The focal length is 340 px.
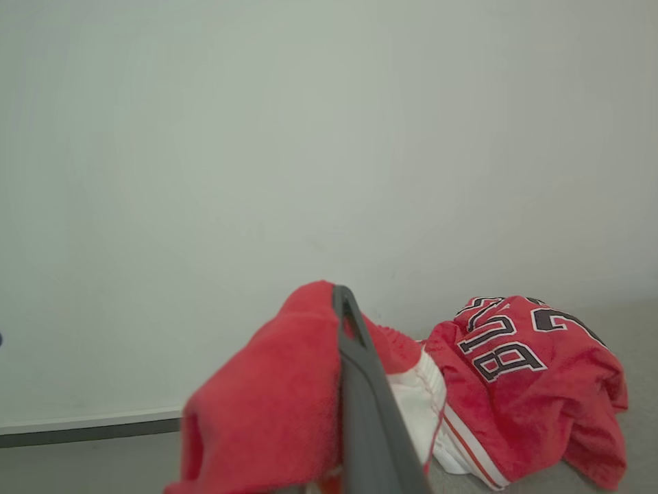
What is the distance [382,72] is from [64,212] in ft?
2.094

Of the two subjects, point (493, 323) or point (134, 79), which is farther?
point (134, 79)

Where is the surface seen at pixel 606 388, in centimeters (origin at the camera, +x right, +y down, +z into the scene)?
(21.8, 11.0, 24.3)

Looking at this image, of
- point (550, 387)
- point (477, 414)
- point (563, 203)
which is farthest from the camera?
point (563, 203)

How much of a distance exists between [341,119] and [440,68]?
0.655ft

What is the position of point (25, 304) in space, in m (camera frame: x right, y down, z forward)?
(-0.617, 0.115, 0.656)

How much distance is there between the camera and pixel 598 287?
77.1cm

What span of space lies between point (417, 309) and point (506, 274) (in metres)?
0.217

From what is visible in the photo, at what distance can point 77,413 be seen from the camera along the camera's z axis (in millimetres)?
730

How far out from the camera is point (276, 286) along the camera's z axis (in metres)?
0.700

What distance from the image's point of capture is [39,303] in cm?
65.9

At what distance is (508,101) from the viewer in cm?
64.4

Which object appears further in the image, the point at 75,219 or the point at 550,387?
the point at 75,219

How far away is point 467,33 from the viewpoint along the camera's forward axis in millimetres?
609

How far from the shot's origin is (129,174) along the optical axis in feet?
2.028

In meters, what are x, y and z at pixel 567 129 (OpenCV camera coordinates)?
(0.476, -0.235, 0.667)

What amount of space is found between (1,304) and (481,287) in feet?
3.327

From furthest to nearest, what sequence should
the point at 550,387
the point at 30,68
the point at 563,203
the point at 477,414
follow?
the point at 563,203 > the point at 30,68 > the point at 477,414 > the point at 550,387

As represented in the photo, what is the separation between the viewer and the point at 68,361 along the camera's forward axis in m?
0.696

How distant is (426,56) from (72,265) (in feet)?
2.544

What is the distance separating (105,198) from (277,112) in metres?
0.355

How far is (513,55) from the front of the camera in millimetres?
624

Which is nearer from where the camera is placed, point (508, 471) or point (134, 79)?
point (508, 471)
